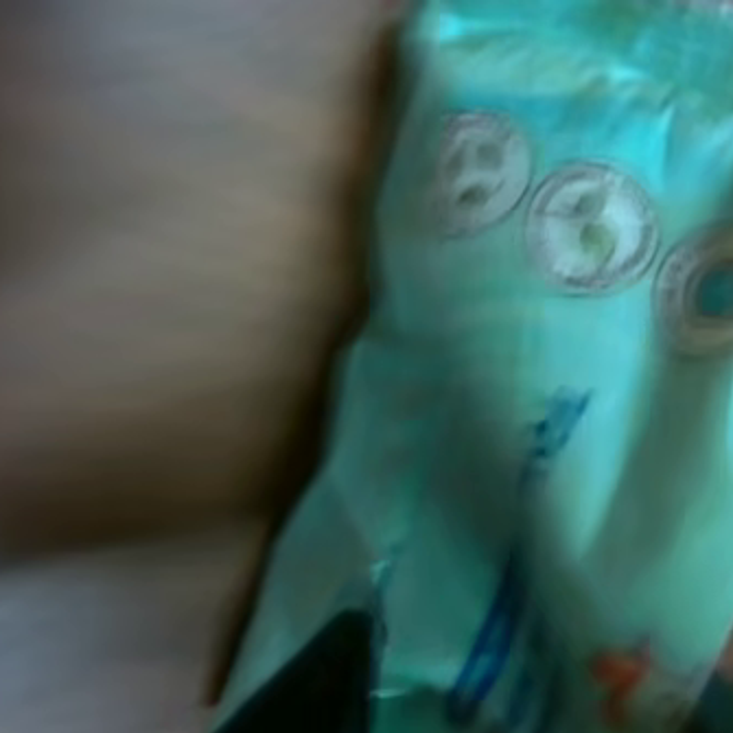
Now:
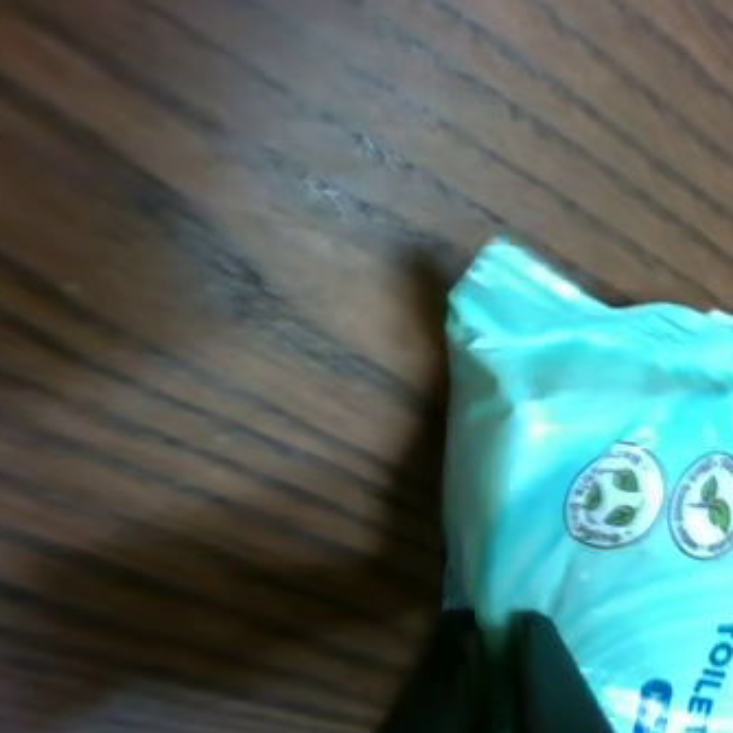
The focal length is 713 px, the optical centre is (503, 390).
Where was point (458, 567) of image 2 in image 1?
moved
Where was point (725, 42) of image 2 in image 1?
out of view
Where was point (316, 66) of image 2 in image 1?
out of view
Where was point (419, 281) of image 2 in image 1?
out of view
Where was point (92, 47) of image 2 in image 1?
out of view
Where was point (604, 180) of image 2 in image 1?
out of view
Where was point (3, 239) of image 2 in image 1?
out of view
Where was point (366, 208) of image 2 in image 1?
out of view
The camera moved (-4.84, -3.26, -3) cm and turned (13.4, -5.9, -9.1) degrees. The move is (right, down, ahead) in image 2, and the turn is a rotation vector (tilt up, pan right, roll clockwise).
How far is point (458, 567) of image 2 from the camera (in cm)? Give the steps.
Same point in image 1: it moved, so can't triangulate
Depth by eye: about 9.9 cm
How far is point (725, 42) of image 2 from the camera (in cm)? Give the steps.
Same point in image 1: out of view, so can't triangulate
Depth by eye: about 11.3 cm
